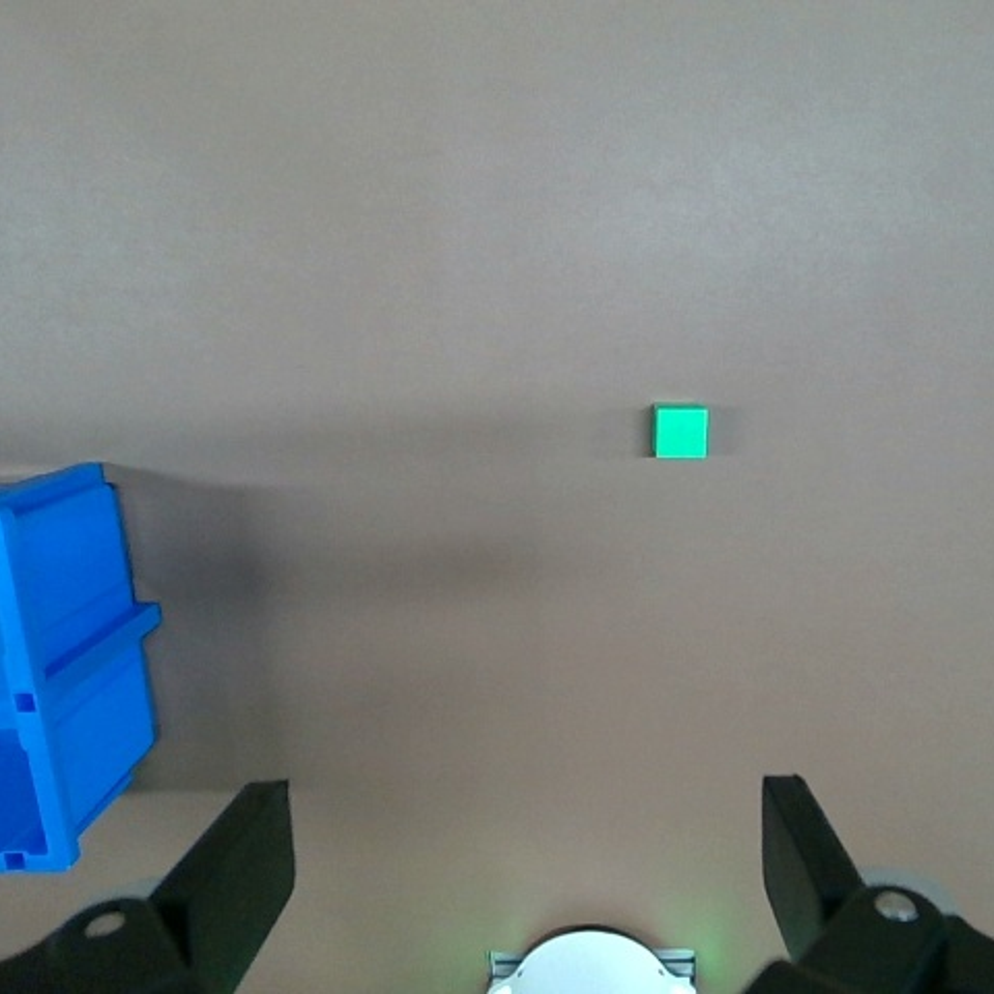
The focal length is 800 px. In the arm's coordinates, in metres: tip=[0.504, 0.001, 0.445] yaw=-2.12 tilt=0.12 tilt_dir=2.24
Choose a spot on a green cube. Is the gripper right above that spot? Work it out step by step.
Green cube: at (680, 423)
Spot straight below the gripper: (585, 441)
Offset right in the image ≈ 0.068 m
Offset up in the image ≈ 0.016 m
Image right, in the arm's axes = (cos(yaw), sin(yaw)) = (cos(-2.12), sin(-2.12)) = (-0.522, -0.853)
Image up, in the arm's axes = (-sin(yaw), cos(yaw)) = (0.853, -0.522)
Move = offset right × image right + offset up × image up = 0.068 × (-0.522, -0.853) + 0.016 × (0.853, -0.522) = (-0.022, -0.066) m
New position = tip + move = (0.504, 0.001) + (-0.022, -0.066) = (0.482, -0.065) m
Length of the move = √((-0.022)² + (-0.066)²) = 0.070 m
Lined up (within 0.02 m)? 0.070 ≥ 0.02, so no
